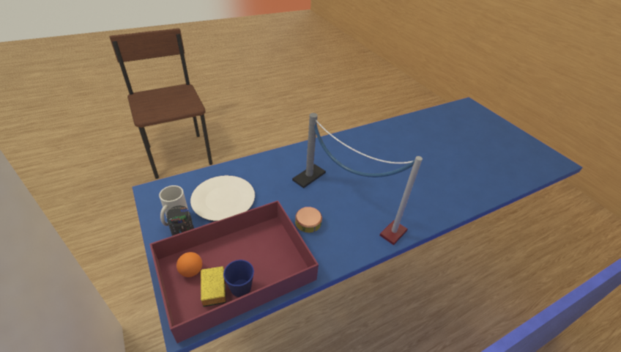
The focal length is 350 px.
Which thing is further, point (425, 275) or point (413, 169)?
point (425, 275)

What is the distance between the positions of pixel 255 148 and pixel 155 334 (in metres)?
1.49

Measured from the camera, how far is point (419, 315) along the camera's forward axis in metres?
1.78

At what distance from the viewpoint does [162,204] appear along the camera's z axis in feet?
3.35

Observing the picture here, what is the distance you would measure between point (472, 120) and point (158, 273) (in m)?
1.48

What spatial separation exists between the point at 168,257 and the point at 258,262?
0.26m

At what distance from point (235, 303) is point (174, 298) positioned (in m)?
0.18

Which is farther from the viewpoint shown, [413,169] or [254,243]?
[254,243]

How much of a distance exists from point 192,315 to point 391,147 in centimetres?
97.7

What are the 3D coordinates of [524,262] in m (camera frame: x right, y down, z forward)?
(1.283, 0.515, 2.070)

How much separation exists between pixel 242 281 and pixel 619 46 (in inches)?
104.37

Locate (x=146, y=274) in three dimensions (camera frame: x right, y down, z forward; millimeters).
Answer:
(-890, 533, 1870)

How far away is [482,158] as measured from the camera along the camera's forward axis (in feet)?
4.68

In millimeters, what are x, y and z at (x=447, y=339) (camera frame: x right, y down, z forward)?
(671, 805, 1699)

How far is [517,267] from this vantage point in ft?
6.69

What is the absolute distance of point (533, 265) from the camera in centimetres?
205.7

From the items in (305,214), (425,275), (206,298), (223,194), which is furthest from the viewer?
(425,275)

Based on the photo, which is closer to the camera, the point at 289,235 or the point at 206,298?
the point at 206,298

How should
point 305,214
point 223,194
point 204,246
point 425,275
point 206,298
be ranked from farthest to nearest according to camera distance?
point 425,275 → point 223,194 → point 305,214 → point 204,246 → point 206,298

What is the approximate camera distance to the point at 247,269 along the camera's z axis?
3.009 feet

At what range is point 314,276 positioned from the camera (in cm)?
94.5

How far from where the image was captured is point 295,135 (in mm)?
2901

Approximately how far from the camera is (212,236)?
103.1 centimetres
